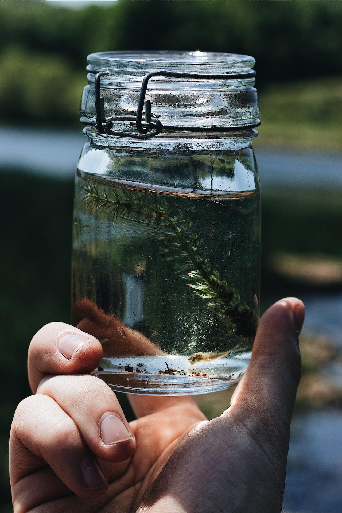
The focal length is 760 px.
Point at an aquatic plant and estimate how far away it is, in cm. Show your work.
Location: (180, 251)
Opposite edges: (89, 183), (255, 328)
Size in pixels = √((255 - 89)² + (328 - 183)²) = 220 px
Real size ≈ 8.8 cm
Distance = focal length × real size / size in pixels = 760 × 8.8 / 220 = 30.4 cm
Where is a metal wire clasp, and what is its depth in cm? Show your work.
Location: (148, 116)
Opposite edges: (82, 121), (254, 75)
Size in pixels = √((254 - 82)² + (121 - 75)²) = 178 px
Real size ≈ 6.9 cm
Distance = focal length × real size / size in pixels = 760 × 6.9 / 178 = 29.5 cm
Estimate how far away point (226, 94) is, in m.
0.305
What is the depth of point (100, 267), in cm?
31.2
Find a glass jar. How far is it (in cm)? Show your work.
Location: (170, 221)
Opposite edges: (167, 51), (167, 393)
Size in pixels = 393 - 51 = 342 px
Real size ≈ 13.8 cm
Distance = focal length × real size / size in pixels = 760 × 13.8 / 342 = 30.7 cm
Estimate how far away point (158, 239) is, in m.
0.299
